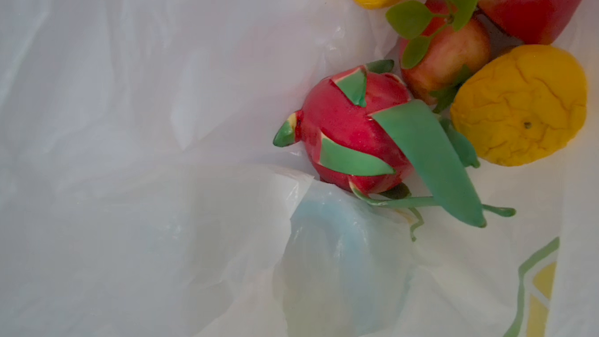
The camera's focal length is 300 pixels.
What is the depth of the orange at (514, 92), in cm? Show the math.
Actual size ≈ 6.0 cm
Edge pixels: (490, 62), (560, 149)
Size in the image = √((560 − 490)² + (149 − 62)²) = 112 px
Depth = focal length × actual size / size in the image = 300 × 6.0 / 112 = 16.1 cm
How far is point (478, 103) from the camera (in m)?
0.171
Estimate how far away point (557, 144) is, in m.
0.165
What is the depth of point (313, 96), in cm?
24.0
